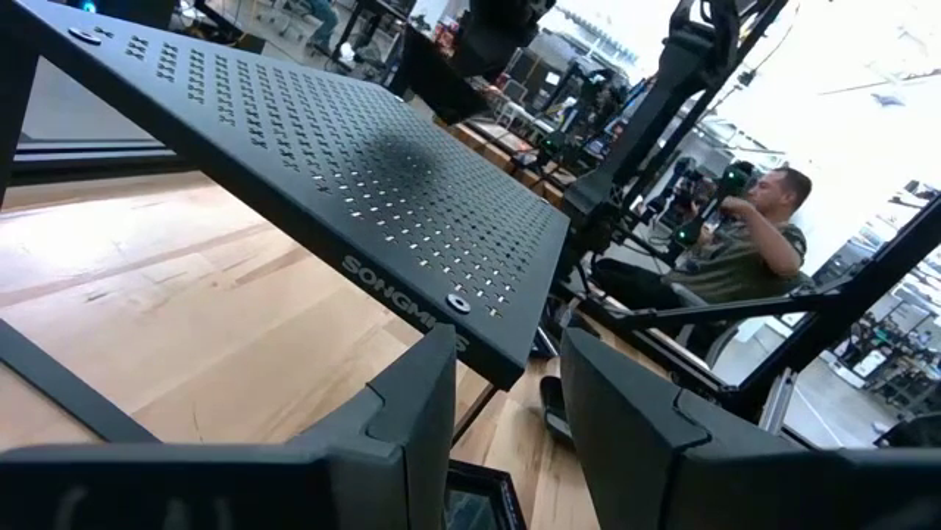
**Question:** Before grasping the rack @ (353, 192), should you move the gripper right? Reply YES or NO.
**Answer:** NO

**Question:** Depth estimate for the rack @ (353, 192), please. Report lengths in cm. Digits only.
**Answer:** 19.6

